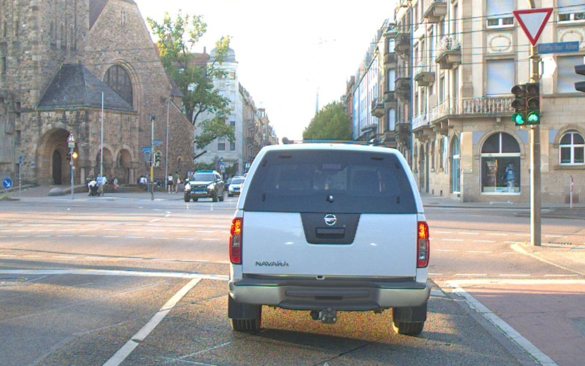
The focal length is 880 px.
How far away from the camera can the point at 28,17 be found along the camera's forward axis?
76074mm

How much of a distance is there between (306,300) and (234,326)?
3.50 ft

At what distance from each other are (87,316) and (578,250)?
1037 centimetres

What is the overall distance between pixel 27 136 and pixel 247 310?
71.9m

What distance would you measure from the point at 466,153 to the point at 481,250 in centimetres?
3276

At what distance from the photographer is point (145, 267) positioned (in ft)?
45.9

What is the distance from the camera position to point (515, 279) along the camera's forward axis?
1221 cm

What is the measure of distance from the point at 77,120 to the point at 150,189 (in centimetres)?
875

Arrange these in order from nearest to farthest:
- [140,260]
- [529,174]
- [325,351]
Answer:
1. [325,351]
2. [140,260]
3. [529,174]

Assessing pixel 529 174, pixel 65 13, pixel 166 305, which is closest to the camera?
pixel 166 305

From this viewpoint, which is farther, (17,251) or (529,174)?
(529,174)

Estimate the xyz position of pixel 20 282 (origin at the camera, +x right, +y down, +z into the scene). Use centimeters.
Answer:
(-371, 129, 1225)

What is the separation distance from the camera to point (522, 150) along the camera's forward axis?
4768cm

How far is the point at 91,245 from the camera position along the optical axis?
1848 centimetres

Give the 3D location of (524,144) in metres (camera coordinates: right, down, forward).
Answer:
(12.79, -2.00, 47.62)

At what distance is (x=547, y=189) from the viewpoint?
47.2m

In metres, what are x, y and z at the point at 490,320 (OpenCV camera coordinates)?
(2.10, 1.39, 9.20)

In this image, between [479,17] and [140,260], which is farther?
[479,17]

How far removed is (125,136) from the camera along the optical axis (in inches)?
3061

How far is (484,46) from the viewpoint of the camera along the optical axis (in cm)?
4862

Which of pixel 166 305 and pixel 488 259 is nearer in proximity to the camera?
pixel 166 305

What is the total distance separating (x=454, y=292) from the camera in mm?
11293

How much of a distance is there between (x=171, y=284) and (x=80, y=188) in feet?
206
